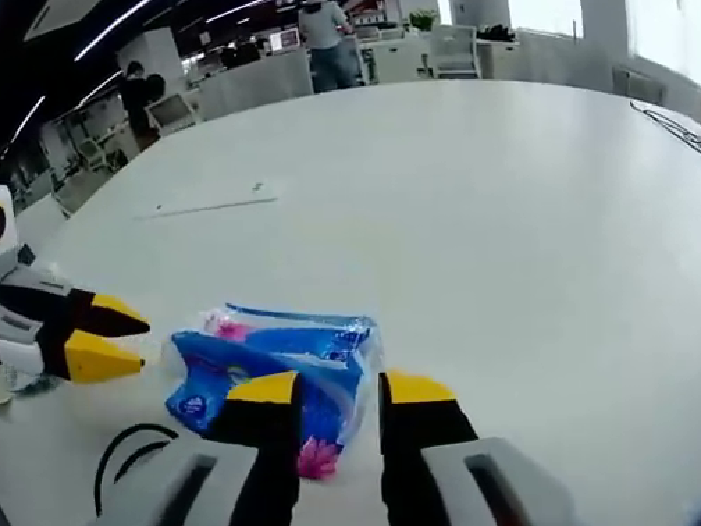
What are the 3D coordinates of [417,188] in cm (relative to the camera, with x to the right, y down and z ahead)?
(7.6, -8.2, 31.4)

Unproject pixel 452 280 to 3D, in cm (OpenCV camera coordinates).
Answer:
(7.9, 1.4, 21.8)

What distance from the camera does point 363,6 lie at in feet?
12.33

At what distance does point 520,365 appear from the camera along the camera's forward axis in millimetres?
158

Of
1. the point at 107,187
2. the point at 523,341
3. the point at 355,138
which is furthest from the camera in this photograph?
the point at 107,187

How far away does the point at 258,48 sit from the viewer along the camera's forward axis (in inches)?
72.64

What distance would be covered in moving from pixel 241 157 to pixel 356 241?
0.35 metres

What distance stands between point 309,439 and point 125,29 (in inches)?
247.51

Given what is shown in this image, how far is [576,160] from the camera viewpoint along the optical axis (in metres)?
0.31

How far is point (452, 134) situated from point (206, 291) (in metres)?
0.41

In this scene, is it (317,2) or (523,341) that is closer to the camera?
(523,341)

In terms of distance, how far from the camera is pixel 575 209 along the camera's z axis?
9.64 inches

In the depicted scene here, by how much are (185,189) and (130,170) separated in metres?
0.50

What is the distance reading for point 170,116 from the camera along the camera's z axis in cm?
207.1

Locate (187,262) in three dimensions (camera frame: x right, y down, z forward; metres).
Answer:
(-0.182, 0.002, 0.292)

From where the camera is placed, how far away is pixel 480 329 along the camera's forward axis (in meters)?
0.18

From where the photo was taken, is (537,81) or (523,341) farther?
(537,81)

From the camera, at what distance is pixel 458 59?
86.61 inches

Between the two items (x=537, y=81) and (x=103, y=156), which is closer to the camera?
(x=537, y=81)

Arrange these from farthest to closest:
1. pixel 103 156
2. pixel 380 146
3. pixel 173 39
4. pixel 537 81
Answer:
pixel 173 39
pixel 103 156
pixel 537 81
pixel 380 146

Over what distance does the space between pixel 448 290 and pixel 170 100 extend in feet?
9.16

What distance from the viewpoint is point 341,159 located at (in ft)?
1.32

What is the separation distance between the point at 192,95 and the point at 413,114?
279.3cm
